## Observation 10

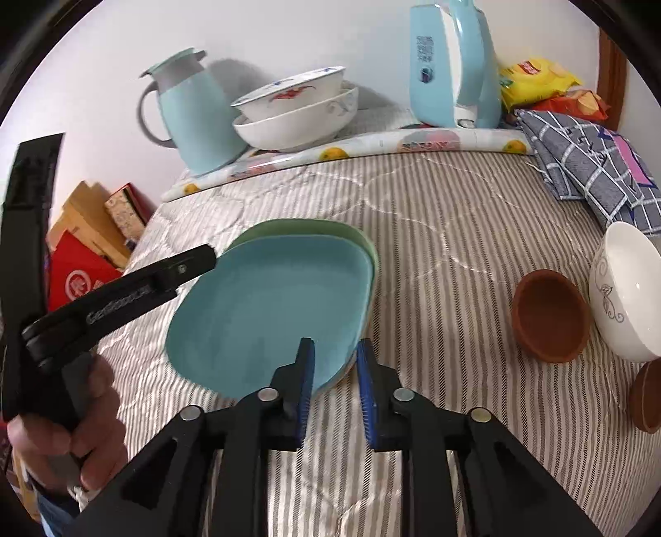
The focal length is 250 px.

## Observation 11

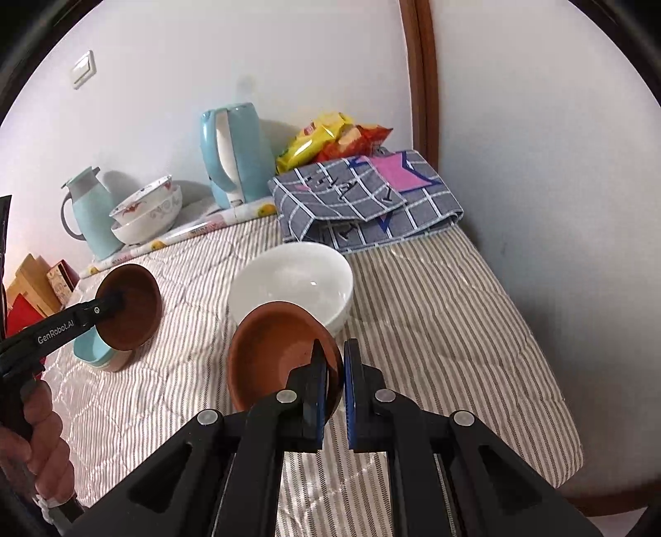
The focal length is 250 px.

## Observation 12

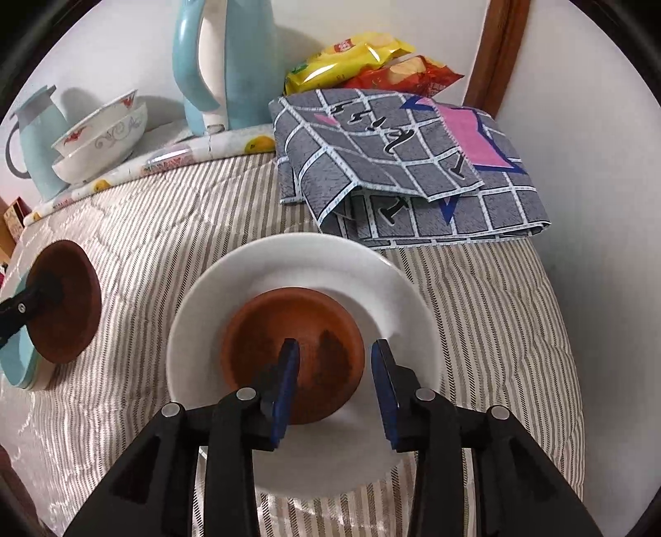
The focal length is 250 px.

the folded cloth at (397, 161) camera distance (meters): 0.200
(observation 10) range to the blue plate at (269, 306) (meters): 0.200
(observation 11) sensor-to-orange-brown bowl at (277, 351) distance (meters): 0.130
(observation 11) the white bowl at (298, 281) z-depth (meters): 0.281
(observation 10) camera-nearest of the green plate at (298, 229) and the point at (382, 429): point at (382, 429)
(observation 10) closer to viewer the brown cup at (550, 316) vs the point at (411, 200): brown cup at (550, 316)
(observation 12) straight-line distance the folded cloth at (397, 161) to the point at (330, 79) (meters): 0.182
